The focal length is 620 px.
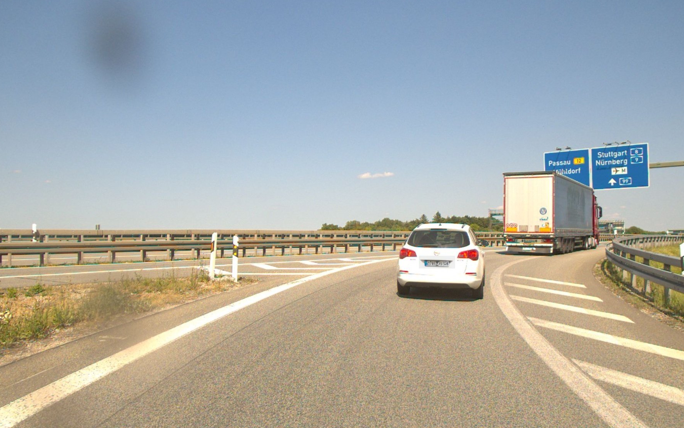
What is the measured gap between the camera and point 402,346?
25.6ft

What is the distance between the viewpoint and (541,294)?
13882mm

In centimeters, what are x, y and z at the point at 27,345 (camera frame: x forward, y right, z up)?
(722, -366, -145)

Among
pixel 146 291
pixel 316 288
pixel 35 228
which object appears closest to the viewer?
pixel 146 291

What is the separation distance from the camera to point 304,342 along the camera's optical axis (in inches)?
304

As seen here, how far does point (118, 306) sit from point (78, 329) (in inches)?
61.8

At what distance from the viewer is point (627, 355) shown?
7575 millimetres

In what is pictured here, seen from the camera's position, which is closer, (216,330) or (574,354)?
(574,354)

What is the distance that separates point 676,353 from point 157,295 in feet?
27.7

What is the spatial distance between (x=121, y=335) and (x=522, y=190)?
86.5ft

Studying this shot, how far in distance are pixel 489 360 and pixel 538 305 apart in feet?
17.1

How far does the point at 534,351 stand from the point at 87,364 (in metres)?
5.07

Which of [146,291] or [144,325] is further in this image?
[146,291]

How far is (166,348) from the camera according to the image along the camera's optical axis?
23.3 ft

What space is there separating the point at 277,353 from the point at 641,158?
61.1 meters

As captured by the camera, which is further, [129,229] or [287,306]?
[129,229]

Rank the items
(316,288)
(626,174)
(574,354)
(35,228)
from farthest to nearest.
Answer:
1. (626,174)
2. (35,228)
3. (316,288)
4. (574,354)

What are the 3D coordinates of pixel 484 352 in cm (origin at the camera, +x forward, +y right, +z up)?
(746, 171, -158)

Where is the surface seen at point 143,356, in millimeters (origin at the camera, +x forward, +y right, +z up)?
(6720, -2149, -1468)

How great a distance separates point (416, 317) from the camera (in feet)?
33.0

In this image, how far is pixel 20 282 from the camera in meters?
13.3

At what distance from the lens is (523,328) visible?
933cm

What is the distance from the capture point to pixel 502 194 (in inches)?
1254
